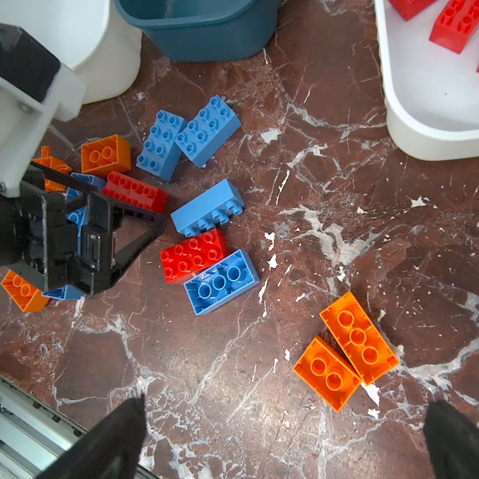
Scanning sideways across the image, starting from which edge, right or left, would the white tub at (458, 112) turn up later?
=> left
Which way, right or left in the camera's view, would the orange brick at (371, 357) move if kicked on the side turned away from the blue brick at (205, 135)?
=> left
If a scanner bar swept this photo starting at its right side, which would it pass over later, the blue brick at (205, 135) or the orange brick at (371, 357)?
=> the blue brick
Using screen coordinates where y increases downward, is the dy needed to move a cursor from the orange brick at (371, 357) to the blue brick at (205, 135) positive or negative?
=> negative
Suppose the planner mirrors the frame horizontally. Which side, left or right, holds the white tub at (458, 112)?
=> left
